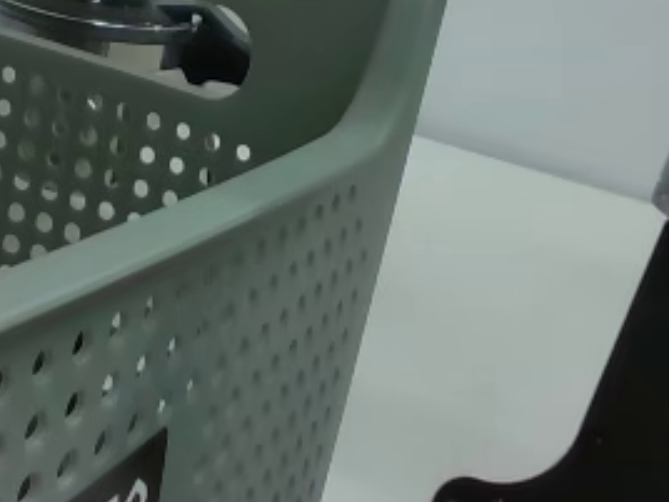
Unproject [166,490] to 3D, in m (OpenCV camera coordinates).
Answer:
(-0.030, 0.042, 0.268)

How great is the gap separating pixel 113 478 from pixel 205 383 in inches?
1.23

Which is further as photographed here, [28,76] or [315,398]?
[28,76]

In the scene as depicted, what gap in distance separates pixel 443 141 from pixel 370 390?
406 mm

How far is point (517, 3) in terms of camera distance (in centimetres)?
91.2

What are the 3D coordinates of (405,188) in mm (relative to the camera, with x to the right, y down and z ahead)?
(38, -34, 823)

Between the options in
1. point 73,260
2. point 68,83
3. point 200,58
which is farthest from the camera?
point 200,58

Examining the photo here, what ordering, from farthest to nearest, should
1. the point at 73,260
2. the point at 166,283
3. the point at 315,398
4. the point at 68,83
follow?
the point at 68,83 > the point at 315,398 > the point at 166,283 > the point at 73,260

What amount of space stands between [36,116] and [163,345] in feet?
0.688

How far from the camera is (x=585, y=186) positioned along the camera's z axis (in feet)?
2.951

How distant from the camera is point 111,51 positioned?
55.7 cm

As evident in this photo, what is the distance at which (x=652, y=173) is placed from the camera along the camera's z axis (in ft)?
2.972

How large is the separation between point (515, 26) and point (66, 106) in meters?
0.525

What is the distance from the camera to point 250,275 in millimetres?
275

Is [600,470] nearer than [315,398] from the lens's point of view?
Yes

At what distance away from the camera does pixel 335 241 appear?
320 millimetres

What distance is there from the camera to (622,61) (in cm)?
89.7

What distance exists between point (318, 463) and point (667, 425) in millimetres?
99

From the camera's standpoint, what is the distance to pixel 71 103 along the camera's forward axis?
0.432m

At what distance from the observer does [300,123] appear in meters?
0.401

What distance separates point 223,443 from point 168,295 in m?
0.057

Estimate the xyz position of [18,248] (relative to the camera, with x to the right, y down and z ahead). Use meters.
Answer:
(-0.094, -0.001, 0.448)

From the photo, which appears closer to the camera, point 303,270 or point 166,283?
point 166,283
